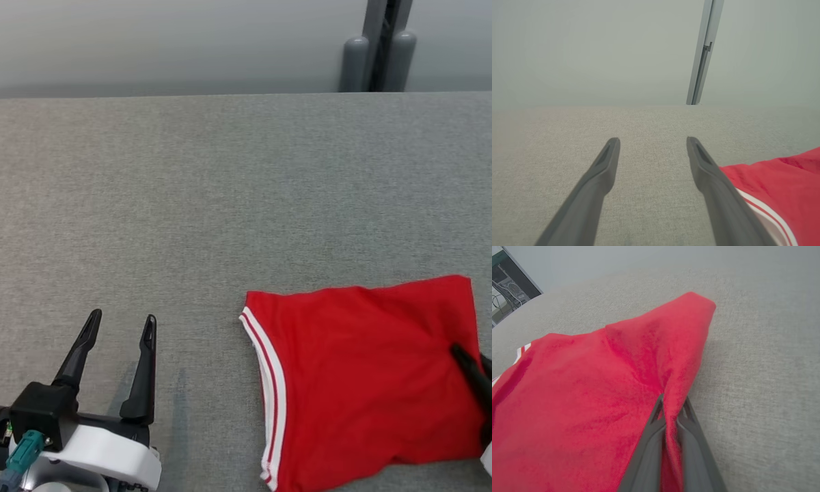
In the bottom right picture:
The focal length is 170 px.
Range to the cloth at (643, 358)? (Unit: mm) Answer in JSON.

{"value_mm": 122}

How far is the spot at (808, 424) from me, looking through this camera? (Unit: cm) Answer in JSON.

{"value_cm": 8}

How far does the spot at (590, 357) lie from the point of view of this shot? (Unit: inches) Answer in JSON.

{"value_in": 6}

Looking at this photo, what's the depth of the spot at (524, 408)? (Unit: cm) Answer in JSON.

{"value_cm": 15}

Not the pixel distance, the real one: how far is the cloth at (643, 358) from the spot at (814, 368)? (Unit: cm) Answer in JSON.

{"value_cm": 11}

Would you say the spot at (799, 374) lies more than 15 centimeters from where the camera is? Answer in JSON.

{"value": false}

